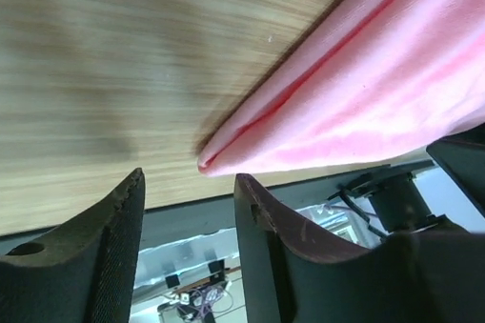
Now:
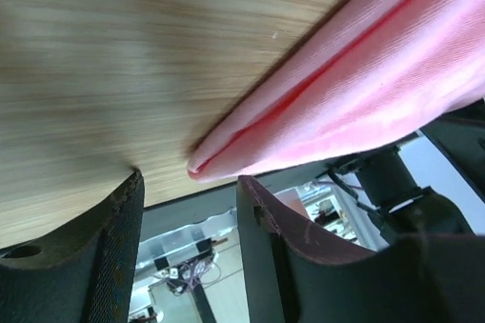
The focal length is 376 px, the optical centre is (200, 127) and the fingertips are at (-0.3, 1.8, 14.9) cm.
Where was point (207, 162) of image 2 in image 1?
[214, 157]
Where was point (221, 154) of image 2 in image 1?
[227, 150]
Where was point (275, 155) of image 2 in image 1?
[276, 153]
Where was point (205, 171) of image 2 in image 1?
[213, 165]
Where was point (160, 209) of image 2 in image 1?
[171, 211]
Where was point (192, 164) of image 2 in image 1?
[202, 158]
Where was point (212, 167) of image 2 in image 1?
[218, 162]
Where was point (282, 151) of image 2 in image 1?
[282, 149]
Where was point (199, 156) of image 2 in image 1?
[208, 151]
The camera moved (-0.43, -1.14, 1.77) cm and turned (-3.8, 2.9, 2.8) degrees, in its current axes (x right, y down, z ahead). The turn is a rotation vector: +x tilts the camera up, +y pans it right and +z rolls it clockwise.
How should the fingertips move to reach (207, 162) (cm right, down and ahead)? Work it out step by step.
Match in image 1: (214, 157)
Lens distortion: small
With the camera's turn undone = (214, 157) rotated by (3.8, -2.9, -2.8) degrees = (196, 132)
Parallax in y = 132 - 162 = -30 px
Pixels from centre = 132 - 127 = 5 px
Depth = (focal length · move down - pixels from centre · move ahead) / parallax = (376 · (-1.14) - 5 · 1.77) / (-30) = (-428.64 - 8.85) / (-30) = -437.49 / (-30) = 14.6 cm
Right of the camera = (x - centre x) · depth / focal length = (207 - 200) · 14.6 / 376 = 0.3 cm
Down from the camera = (y - centre y) · depth / focal length = (162 - 127) · 14.6 / 376 = 1.4 cm
From the fingertips = (right, down, depth) - fingertips = (0.3, 1.4, 14.6) - (-0.3, 1.8, 14.9) = (0.6, -0.4, -0.3) cm
Between the fingers? yes
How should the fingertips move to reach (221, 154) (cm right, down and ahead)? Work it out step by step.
Match in image 1: (227, 150)
Lens distortion: small
With the camera's turn undone = (227, 150) rotated by (3.8, -2.9, -2.8) degrees = (208, 124)
Parallax in y = 124 - 154 = -30 px
Pixels from centre = 124 - 127 = -3 px
Depth = (focal length · move down - pixels from centre · move ahead) / parallax = (376 · (-1.14) - (-3) · 1.77) / (-30) = (-428.64 - (-5.31)) / (-30) = -423.33 / (-30) = 14.1 cm
Right of the camera = (x - centre x) · depth / focal length = (221 - 200) · 14.1 / 376 = 0.8 cm
Down from the camera = (y - centre y) · depth / focal length = (154 - 127) · 14.1 / 376 = 1.0 cm
From the fingertips = (right, down, depth) - fingertips = (0.8, 1.0, 14.1) - (-0.3, 1.8, 14.9) = (1.1, -0.8, -0.8) cm
Between the fingers? maybe
